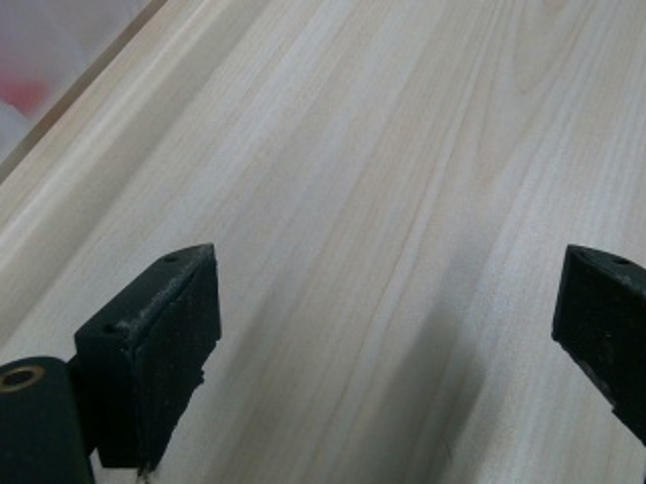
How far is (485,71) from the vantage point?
154 mm

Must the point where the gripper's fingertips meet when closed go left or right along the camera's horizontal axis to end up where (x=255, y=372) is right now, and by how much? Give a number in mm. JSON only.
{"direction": "left", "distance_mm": 35}

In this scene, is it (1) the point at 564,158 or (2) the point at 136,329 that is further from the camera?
(1) the point at 564,158

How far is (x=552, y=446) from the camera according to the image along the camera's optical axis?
11.7cm

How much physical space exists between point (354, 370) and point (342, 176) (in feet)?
0.193

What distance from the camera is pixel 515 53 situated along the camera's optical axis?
0.157 m

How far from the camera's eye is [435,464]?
0.375ft

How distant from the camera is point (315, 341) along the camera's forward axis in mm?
123

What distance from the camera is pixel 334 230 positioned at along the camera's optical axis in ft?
0.436

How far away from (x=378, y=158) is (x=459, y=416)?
81 millimetres

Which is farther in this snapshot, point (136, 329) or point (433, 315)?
point (433, 315)

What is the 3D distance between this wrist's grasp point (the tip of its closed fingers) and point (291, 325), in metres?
0.032

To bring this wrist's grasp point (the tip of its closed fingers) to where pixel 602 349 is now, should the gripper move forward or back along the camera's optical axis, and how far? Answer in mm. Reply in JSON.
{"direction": "back", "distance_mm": 34}

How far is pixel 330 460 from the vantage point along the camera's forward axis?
0.373ft

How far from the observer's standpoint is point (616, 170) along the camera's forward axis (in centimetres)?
14.5

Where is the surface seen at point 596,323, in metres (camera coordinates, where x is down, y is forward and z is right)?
(0.016, 0.080, 0.052)

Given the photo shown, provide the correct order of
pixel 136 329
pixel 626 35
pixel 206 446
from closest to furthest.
pixel 136 329 → pixel 206 446 → pixel 626 35

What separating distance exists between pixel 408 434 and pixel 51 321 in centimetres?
10.0

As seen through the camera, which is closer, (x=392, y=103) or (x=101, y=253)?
(x=101, y=253)

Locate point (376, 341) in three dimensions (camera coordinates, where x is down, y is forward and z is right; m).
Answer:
(0.028, 0.123, 0.015)

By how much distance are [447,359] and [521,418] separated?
0.085 feet

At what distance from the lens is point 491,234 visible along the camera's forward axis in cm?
13.5

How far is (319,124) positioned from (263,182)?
0.028m

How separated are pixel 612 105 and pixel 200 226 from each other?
150 mm

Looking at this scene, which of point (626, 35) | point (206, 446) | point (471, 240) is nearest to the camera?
point (206, 446)

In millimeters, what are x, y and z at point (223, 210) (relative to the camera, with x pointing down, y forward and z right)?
(-9, 133, -30)

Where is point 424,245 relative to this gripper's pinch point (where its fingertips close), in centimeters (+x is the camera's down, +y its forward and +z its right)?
(-0.7, 2.0, 1.5)
